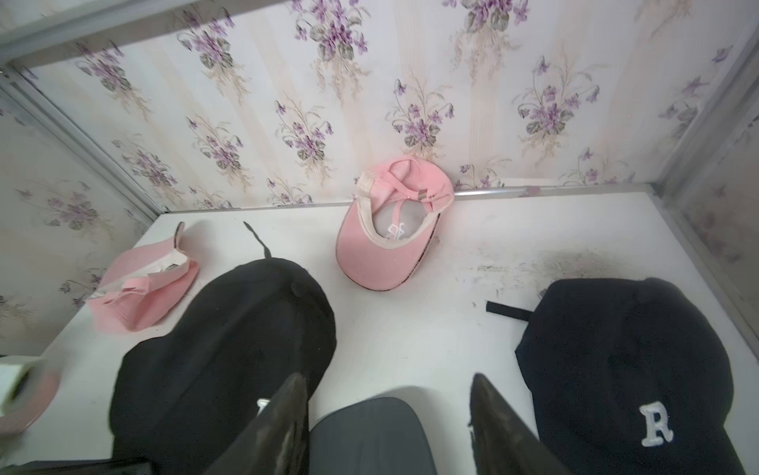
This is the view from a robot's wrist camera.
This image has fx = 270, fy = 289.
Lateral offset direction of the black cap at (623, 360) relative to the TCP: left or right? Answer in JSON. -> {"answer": "right"}
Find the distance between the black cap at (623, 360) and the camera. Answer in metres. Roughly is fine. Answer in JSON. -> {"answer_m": 0.24}
